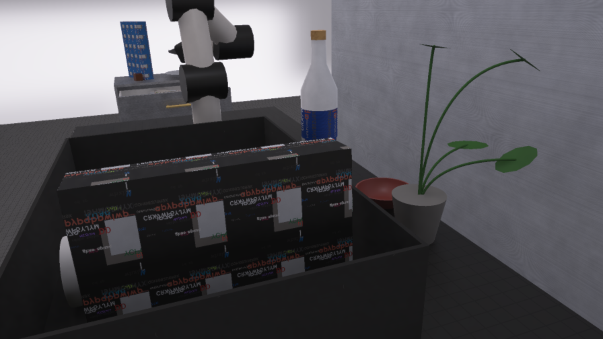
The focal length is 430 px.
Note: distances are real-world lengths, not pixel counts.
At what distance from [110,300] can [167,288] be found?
0.054 metres

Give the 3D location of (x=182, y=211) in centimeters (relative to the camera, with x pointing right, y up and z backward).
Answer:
(-11.6, -4.1, -42.2)

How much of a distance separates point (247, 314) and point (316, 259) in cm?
13.0

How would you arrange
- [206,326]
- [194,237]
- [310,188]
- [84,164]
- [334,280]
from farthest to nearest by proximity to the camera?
1. [84,164]
2. [310,188]
3. [194,237]
4. [334,280]
5. [206,326]

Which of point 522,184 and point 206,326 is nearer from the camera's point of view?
point 206,326

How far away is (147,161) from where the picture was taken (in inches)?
35.33

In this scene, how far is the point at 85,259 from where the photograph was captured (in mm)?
403

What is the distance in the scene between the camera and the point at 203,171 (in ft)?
1.373

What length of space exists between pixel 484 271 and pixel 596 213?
280 millimetres

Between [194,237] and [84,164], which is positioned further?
[84,164]

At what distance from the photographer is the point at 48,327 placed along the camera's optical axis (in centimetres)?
50.5

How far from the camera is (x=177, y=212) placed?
421 millimetres

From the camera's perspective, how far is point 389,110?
4.238 ft

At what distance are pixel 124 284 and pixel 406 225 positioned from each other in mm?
401

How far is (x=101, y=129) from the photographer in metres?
1.353

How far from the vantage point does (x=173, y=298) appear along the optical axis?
0.444 meters

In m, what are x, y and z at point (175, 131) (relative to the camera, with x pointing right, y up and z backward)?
(-0.261, 0.079, -0.898)
